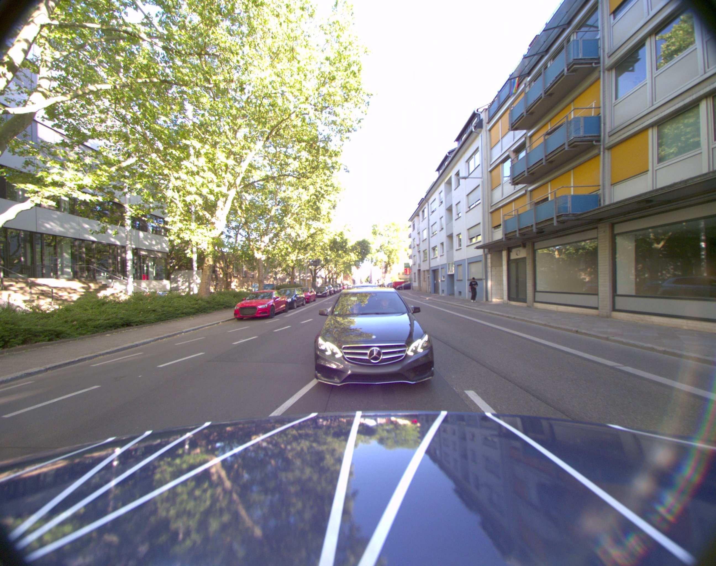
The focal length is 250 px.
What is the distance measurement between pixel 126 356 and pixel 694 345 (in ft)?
46.6

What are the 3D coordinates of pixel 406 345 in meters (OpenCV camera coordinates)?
(0.69, 0.88, 3.72)

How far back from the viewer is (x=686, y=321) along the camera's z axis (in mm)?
6813

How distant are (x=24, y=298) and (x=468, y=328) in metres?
19.8

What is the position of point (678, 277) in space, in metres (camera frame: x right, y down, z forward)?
(16.14, -0.44, 12.72)

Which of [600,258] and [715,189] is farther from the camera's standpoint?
[600,258]

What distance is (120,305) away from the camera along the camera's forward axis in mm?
10820

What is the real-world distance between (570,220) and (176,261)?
43659mm

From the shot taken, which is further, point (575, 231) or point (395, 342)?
point (575, 231)

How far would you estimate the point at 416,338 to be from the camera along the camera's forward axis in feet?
12.8

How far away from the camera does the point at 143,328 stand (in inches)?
392

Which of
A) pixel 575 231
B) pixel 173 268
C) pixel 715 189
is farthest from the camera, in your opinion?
pixel 173 268

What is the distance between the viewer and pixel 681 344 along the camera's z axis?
594 cm

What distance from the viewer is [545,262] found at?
1276 cm

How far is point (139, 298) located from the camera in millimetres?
11991

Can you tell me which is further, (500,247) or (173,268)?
(173,268)

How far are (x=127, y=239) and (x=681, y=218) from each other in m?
29.0

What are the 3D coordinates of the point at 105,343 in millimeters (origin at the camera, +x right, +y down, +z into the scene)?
(-7977, 1810, 7906)

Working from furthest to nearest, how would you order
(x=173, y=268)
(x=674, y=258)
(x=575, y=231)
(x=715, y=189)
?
(x=173, y=268), (x=674, y=258), (x=575, y=231), (x=715, y=189)

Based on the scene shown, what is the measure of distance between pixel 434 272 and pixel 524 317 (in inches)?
842

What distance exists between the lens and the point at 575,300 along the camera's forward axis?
10400 millimetres

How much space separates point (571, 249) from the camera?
12.0 m

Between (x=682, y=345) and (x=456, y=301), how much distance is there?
13.8 meters
